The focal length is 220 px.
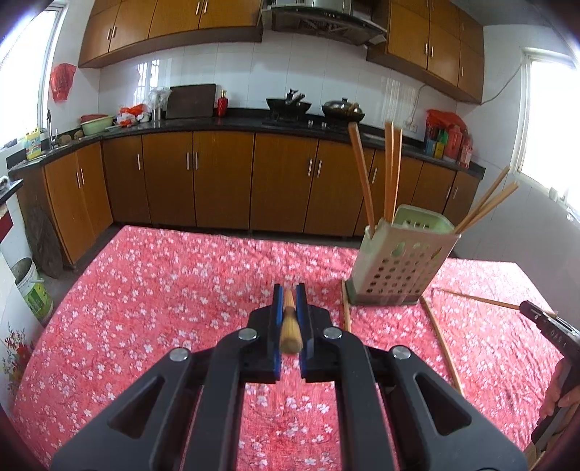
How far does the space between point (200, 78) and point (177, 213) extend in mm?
1129

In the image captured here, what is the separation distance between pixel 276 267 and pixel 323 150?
1088 millimetres

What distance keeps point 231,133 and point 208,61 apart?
2.923 feet

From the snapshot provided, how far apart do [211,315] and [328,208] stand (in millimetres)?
1302

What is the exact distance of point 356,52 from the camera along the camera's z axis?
1.325 m

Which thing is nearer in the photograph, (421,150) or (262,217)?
(262,217)

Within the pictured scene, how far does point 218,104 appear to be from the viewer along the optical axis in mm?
1453

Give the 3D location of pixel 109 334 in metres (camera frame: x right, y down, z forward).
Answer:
(-0.229, 0.125, 0.193)

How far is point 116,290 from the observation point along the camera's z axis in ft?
0.836

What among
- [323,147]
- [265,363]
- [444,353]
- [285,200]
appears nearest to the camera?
[265,363]

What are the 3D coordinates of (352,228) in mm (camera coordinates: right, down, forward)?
(458, -60, 1583)

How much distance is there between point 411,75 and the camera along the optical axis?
1.360 m

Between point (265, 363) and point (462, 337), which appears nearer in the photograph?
point (265, 363)

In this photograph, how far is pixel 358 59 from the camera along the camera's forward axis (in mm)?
1363

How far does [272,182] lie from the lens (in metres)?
1.349

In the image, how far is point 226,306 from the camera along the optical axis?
0.918 feet

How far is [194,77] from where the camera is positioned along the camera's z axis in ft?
4.467

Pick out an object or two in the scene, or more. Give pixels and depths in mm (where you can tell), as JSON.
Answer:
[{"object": "white bucket", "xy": [33, 290]}, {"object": "bamboo chopstick", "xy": [289, 326]}, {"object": "red floral tablecloth", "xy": [163, 290], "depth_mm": 280}, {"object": "perforated beige utensil holder", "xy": [399, 261], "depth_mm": 264}]
